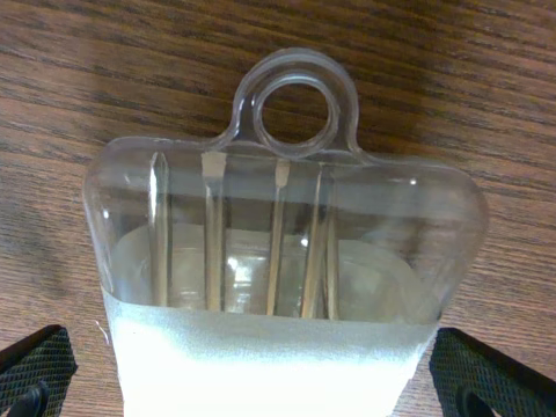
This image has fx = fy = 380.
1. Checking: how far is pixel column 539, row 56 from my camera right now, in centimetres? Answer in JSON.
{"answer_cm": 8.8}
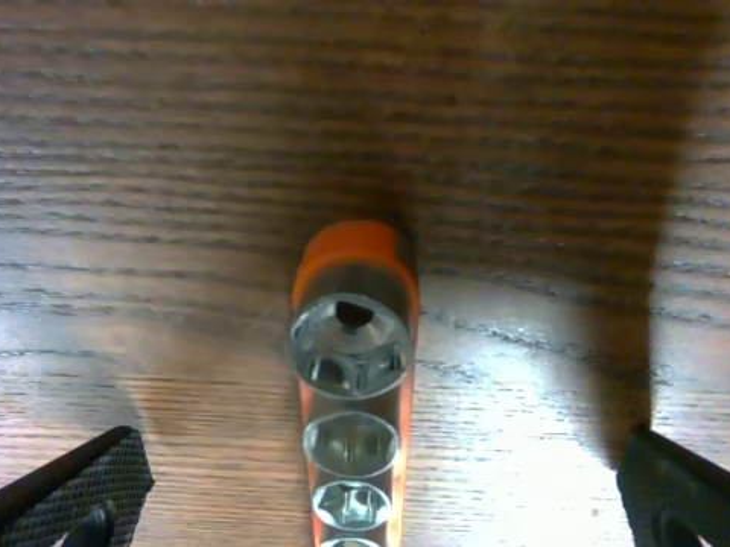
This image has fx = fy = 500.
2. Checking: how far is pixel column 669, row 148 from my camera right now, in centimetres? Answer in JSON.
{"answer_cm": 6.8}
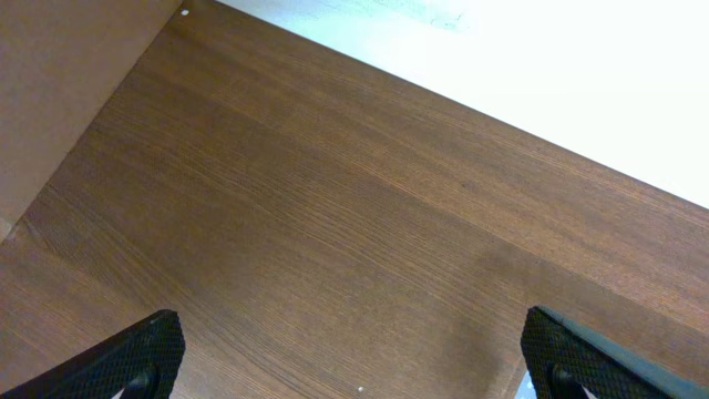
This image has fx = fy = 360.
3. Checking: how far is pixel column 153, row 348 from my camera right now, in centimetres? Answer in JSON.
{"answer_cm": 8.2}
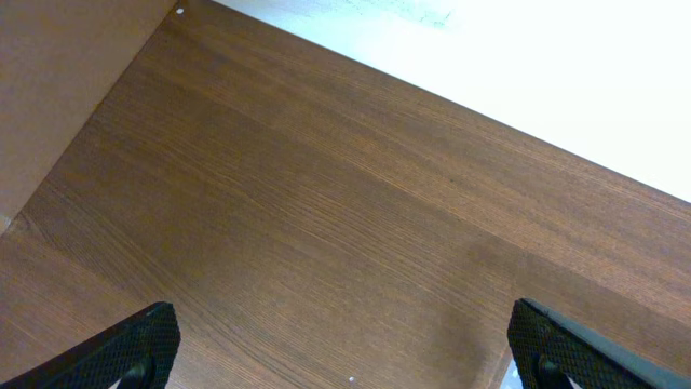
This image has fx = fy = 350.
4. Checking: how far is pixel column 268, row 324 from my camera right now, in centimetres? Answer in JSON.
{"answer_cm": 42.0}
